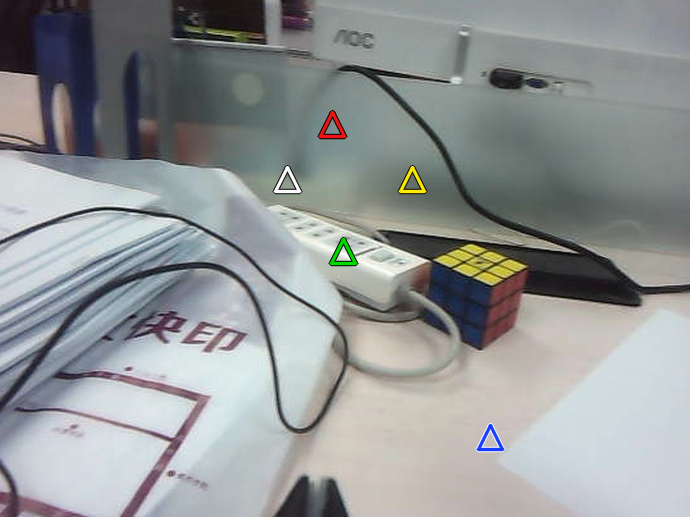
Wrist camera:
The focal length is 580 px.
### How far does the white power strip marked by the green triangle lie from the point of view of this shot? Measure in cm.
The depth is 49.6 cm.

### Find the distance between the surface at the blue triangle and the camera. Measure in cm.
36.3 cm from the camera.

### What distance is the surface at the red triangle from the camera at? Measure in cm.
65.0 cm or so.

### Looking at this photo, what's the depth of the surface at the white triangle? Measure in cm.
Its depth is about 68.5 cm.

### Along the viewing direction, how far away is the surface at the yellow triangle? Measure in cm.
That's 66.9 cm.

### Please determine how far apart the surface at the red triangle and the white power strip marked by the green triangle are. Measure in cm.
The distance is about 21.1 cm.

